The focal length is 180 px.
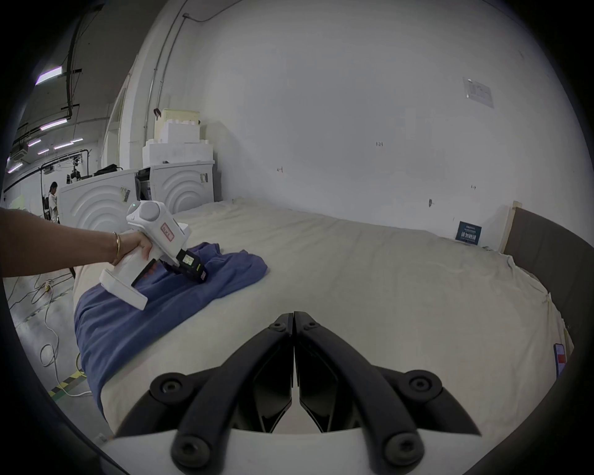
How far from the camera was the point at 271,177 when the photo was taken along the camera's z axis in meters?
1.207

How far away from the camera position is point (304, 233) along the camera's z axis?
0.711 meters

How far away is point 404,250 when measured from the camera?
1.923 ft

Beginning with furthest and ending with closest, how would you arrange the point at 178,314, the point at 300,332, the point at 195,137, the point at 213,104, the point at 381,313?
the point at 213,104, the point at 195,137, the point at 381,313, the point at 178,314, the point at 300,332

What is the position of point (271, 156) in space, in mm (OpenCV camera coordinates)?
(-182, -576, 1159)

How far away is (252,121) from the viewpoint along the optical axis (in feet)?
3.713

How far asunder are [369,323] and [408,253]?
0.398 meters

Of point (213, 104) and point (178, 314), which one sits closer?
point (178, 314)

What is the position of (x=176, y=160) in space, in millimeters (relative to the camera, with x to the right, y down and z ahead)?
(-874, -557, 999)

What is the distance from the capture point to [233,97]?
1.127 m

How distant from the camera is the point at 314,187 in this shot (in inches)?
42.92

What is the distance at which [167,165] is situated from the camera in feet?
2.997

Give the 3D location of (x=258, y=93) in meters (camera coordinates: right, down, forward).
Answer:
(-0.297, -1.102, 1.029)

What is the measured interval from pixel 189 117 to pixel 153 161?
583 mm

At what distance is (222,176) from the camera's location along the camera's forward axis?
1.430 m

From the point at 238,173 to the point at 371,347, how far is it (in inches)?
56.67

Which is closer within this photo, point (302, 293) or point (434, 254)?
point (302, 293)

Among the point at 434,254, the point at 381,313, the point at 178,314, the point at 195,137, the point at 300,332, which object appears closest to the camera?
the point at 300,332

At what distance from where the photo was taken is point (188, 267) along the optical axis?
12.63 inches

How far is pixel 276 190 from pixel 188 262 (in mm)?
983

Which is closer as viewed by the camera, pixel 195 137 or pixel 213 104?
pixel 195 137

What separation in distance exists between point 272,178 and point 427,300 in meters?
1.159

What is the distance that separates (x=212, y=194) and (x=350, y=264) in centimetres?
129.5
